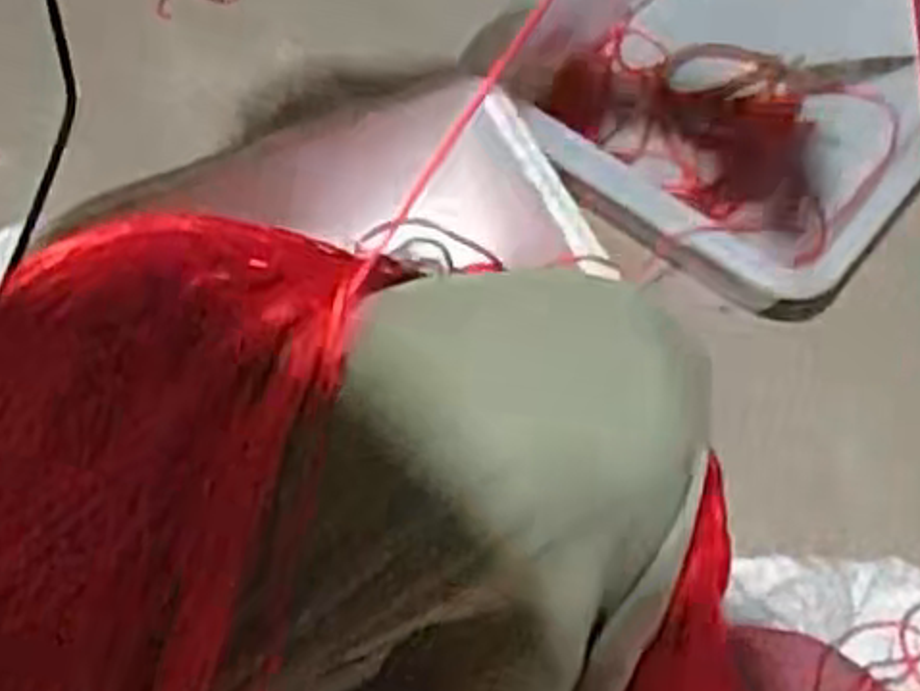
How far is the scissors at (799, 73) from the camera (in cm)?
101.4
